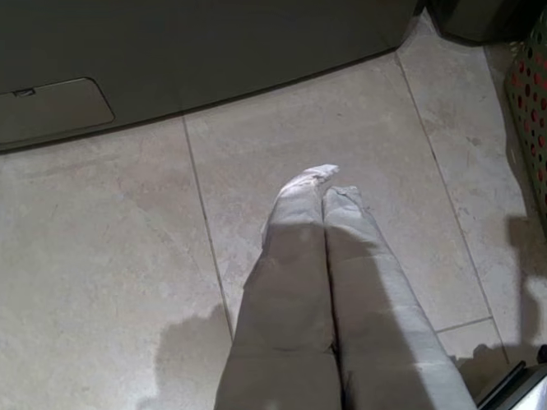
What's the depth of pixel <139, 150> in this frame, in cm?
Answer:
75.1
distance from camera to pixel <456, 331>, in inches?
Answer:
26.8
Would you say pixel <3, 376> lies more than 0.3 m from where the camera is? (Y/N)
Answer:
Y.
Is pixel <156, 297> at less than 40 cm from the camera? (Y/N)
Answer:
N.
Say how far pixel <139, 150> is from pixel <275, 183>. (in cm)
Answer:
19.7
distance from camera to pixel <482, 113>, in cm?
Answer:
78.1
